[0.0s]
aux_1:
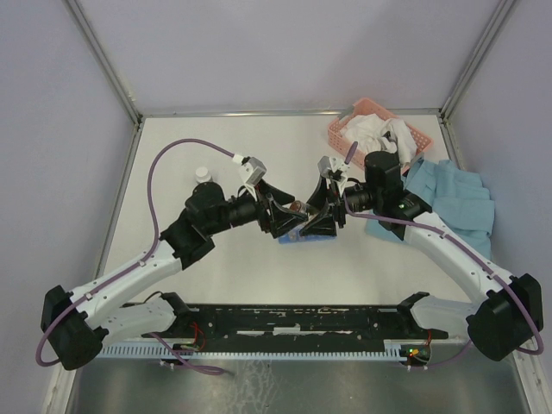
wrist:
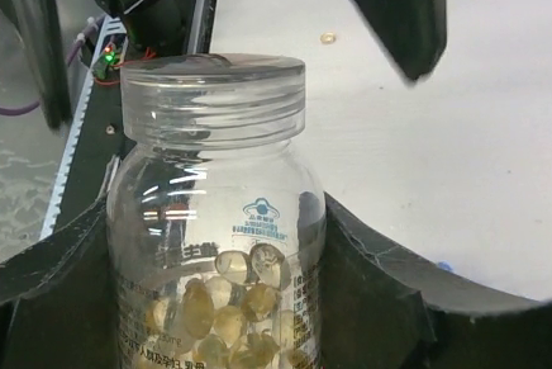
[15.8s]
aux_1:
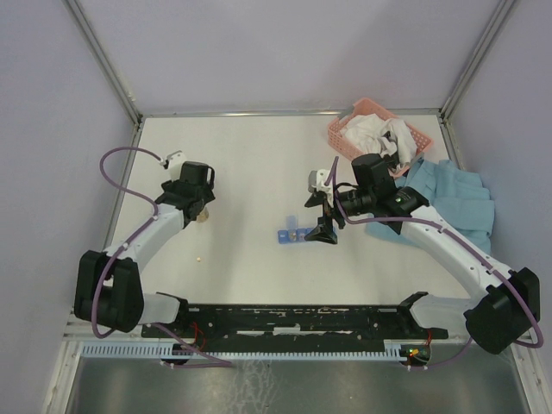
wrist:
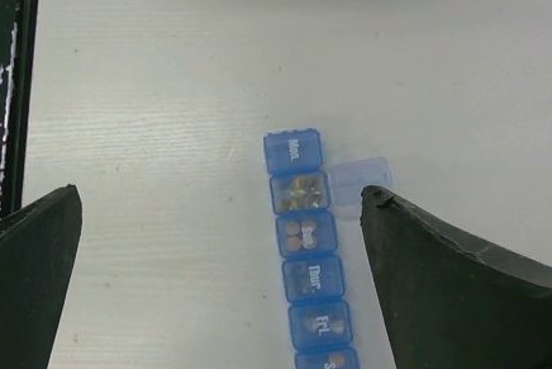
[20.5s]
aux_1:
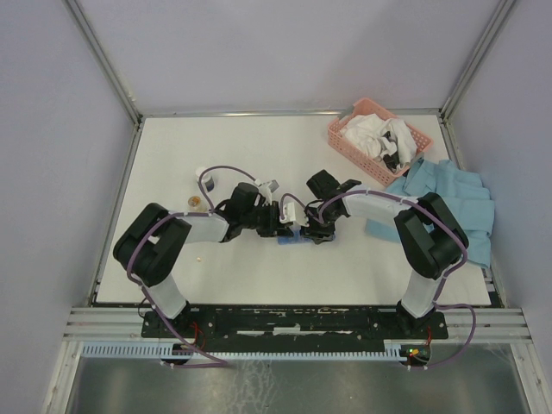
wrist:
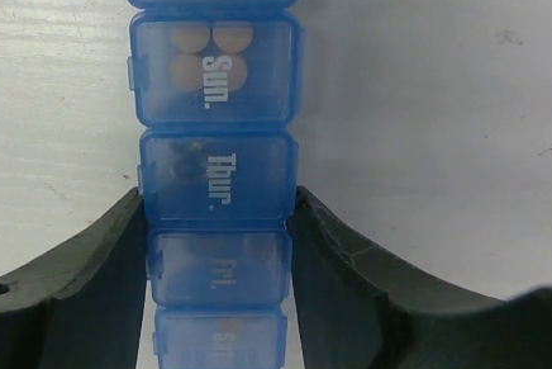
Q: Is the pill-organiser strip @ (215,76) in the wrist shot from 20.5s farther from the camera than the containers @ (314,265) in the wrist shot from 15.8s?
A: No
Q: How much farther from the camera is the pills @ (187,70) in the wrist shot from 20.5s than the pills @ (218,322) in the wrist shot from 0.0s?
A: 2.1 cm
